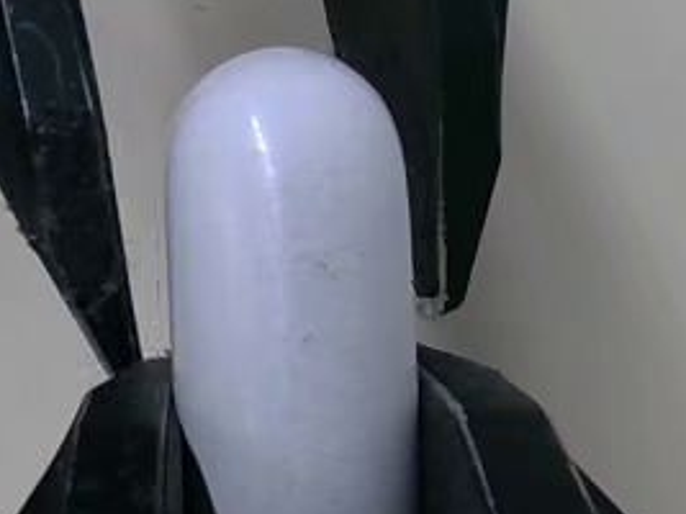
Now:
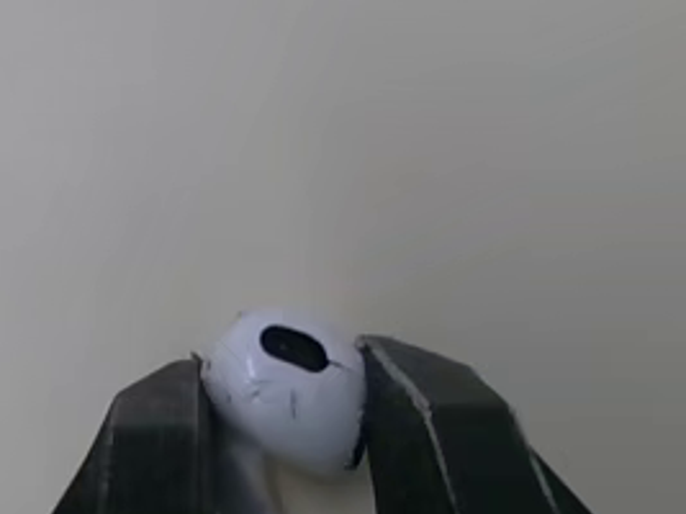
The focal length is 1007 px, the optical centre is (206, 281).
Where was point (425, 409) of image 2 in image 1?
on the gripper
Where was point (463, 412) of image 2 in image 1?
on the gripper
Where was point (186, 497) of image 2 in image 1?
on the gripper
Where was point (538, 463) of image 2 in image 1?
on the gripper
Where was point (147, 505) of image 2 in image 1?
on the gripper
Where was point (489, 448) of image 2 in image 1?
on the gripper
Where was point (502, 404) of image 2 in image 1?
on the gripper
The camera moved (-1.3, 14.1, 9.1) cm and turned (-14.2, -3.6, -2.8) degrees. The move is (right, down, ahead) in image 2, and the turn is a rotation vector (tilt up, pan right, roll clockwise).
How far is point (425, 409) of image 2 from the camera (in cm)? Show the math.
Match in image 1: it moves with the camera, so can't triangulate
Depth by eye ≈ 7.8 cm
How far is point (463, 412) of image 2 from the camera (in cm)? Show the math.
Match in image 1: it moves with the camera, so can't triangulate
Depth by eye ≈ 7.8 cm
